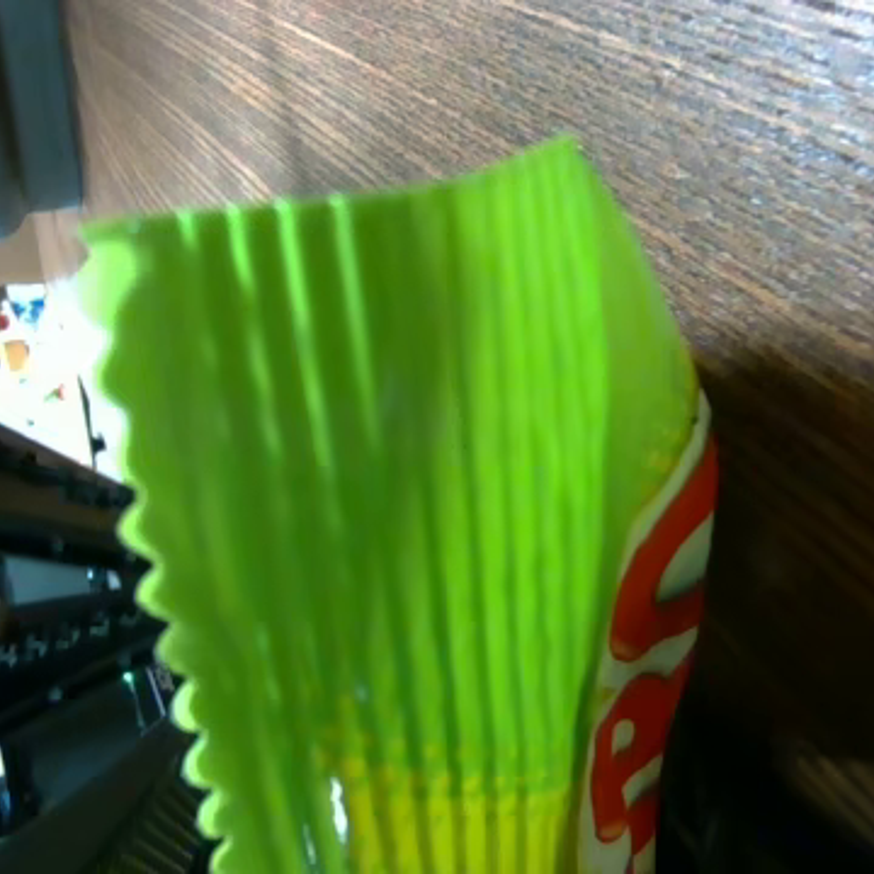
**Please tell me if, in the camera image, the end effector must shift up or down to be aimed at the green packet.**
up

**I want to know how far the green packet is from the camera. Answer in centimetres.**
5.0 cm

